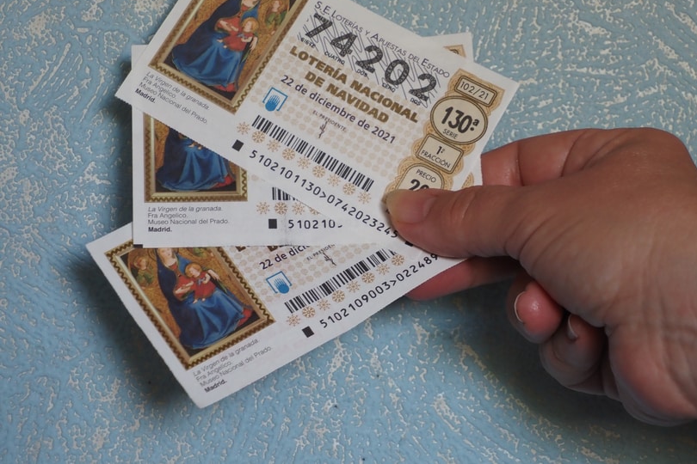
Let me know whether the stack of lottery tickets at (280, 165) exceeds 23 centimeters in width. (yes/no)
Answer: no
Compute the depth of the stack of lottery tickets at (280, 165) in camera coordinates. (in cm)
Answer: It's about 37.7 centimeters away.
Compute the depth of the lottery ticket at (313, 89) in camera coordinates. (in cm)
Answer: The lottery ticket at (313, 89) sits about 38.0 centimeters away.
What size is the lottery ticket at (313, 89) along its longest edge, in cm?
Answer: Maybe 12.4 centimeters.
